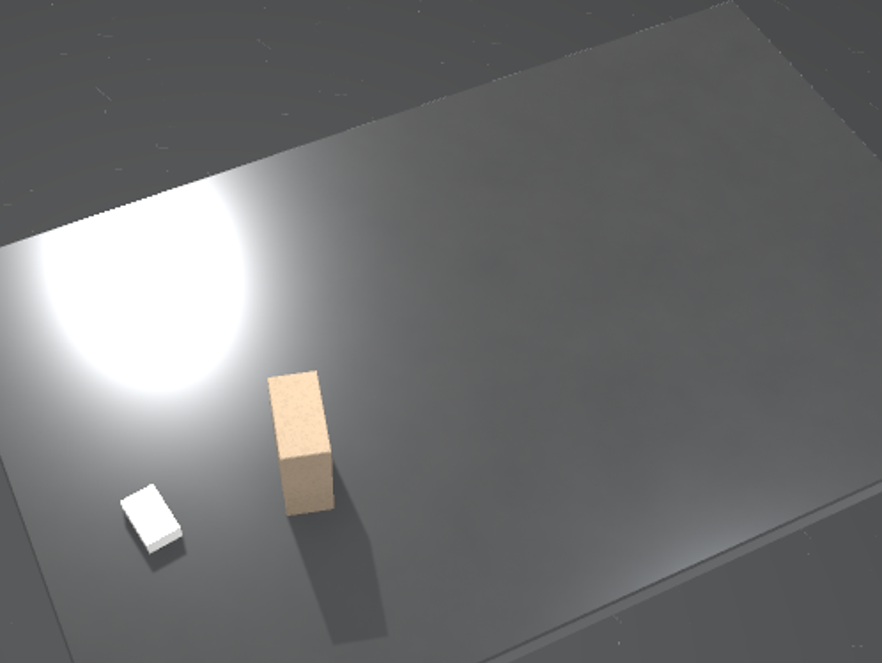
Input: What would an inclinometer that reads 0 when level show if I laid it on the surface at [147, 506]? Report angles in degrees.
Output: 0 degrees
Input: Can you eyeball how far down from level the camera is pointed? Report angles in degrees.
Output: 54 degrees
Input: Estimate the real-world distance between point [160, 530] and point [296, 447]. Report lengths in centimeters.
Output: 13.6 cm
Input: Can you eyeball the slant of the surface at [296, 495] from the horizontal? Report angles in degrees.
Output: 90 degrees
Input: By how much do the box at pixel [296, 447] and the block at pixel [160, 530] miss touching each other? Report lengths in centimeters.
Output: 8.3 cm
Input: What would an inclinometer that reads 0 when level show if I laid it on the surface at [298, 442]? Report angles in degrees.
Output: 0 degrees
